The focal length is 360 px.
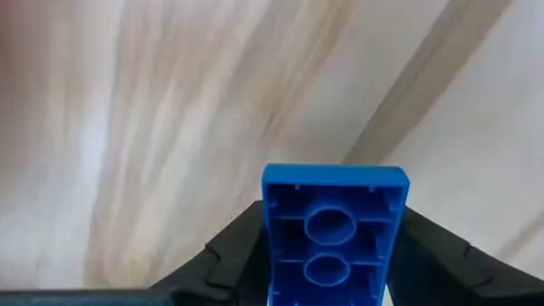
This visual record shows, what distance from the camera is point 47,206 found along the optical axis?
0.15 metres

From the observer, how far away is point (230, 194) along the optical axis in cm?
13.9

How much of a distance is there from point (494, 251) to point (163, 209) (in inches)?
5.31

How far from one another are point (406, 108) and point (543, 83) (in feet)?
0.14

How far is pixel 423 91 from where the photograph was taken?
114 millimetres

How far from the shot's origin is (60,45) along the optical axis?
116 mm

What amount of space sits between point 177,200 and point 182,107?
0.129 ft

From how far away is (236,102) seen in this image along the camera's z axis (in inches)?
4.78

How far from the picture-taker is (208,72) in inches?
4.61

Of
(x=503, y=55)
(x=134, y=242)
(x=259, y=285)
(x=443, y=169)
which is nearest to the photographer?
(x=259, y=285)

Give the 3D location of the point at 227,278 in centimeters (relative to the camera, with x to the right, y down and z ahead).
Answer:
(-0.8, 2.2, 6.2)

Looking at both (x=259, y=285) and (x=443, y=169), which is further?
(x=443, y=169)

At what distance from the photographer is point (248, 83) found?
11.8 centimetres

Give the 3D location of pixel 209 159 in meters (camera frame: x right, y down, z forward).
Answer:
(-0.023, 0.002, 0.133)

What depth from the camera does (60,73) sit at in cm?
12.1

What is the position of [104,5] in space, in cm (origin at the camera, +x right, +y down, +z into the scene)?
(-4.9, -4.4, 11.0)

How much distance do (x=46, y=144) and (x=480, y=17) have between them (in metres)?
0.15

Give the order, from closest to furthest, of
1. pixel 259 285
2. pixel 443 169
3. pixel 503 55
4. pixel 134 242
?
pixel 259 285 → pixel 503 55 → pixel 443 169 → pixel 134 242

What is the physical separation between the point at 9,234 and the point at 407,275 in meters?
0.16

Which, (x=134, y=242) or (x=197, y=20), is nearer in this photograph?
(x=197, y=20)

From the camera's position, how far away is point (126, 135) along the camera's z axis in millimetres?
130

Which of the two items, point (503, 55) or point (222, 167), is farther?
point (222, 167)

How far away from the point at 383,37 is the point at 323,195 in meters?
0.06
